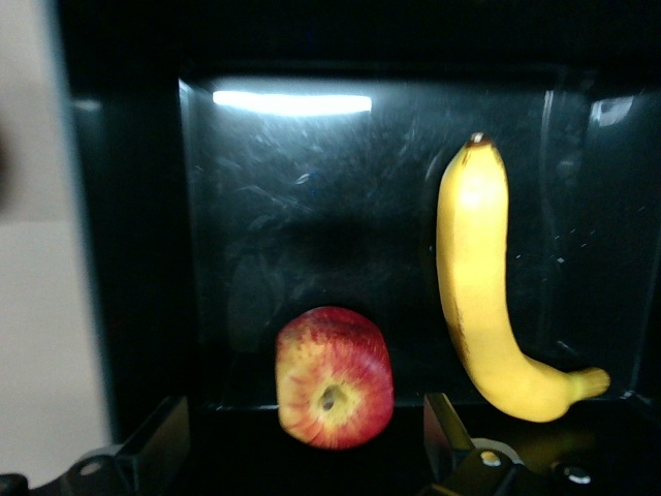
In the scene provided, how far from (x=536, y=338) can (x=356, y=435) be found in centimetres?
14.6

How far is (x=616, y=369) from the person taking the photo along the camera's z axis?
0.911ft

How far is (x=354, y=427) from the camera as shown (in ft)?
0.669

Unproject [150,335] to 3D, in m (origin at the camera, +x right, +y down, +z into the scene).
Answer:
(-0.089, 0.040, 0.193)

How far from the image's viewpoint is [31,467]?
275 millimetres

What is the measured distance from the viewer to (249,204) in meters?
0.241

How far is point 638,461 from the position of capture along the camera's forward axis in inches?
9.15

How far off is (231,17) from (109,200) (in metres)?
0.092

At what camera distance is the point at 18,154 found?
9.01 inches

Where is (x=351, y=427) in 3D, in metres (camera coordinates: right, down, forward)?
(0.009, 0.089, 0.204)

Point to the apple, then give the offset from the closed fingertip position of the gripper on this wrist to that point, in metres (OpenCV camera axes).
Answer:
(333, 377), offset (0.010, 0.000, 0.035)

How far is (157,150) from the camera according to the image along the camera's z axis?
0.200 m

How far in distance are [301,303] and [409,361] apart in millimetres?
84

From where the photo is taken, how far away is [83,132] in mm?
142

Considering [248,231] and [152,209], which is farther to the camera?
[248,231]

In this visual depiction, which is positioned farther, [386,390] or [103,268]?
[386,390]

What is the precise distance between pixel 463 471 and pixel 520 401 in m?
0.163

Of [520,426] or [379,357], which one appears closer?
[379,357]
